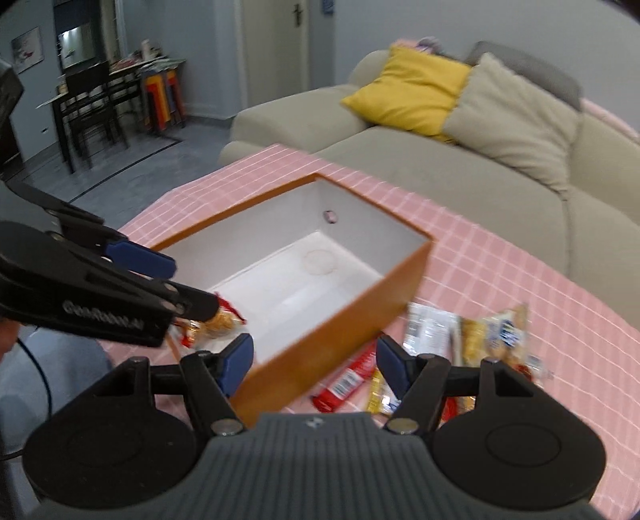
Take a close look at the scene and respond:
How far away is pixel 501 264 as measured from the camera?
17.89 inches

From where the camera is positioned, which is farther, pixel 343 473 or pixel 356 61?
pixel 356 61

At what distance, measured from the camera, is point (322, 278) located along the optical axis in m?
0.436

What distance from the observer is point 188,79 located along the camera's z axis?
2.035 m

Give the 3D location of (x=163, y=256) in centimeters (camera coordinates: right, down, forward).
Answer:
(-10.4, -0.9, 18.5)

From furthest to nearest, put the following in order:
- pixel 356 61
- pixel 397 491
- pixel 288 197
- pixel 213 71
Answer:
pixel 213 71 → pixel 356 61 → pixel 288 197 → pixel 397 491

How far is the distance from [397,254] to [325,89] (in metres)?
0.945

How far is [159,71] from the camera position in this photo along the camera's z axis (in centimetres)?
175.5

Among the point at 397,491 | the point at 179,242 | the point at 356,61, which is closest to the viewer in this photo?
the point at 397,491

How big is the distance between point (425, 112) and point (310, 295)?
0.755 m

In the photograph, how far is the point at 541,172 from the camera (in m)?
0.660

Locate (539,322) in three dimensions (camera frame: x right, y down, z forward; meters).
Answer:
(0.341, 0.080, 0.363)

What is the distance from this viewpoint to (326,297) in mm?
411

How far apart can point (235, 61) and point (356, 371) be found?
237.5 centimetres

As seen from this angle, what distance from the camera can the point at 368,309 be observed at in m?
0.294

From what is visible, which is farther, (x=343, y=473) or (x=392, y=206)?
(x=392, y=206)

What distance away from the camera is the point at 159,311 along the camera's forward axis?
10.1 centimetres

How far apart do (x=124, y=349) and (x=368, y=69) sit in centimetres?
131.2

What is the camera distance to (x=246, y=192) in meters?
0.609

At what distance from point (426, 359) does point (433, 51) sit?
1.373 meters

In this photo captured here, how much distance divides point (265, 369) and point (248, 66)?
250.6cm

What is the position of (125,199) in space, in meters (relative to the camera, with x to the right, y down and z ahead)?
(-1.109, -0.408, 1.445)

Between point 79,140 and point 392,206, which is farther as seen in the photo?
point 79,140
